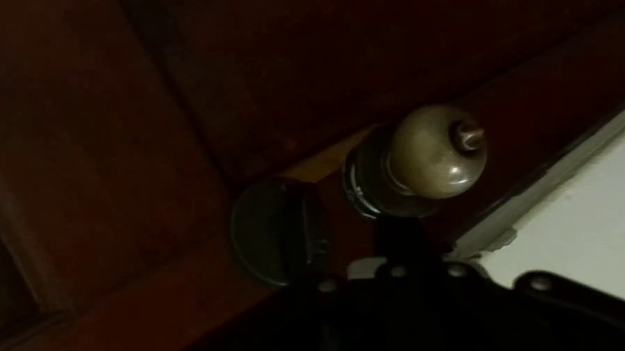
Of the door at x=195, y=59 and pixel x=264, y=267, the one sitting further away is the door at x=195, y=59.
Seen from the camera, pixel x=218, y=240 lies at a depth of 272 mm.
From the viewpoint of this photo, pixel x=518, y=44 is 459 mm away.
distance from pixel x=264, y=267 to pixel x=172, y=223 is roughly 53 mm
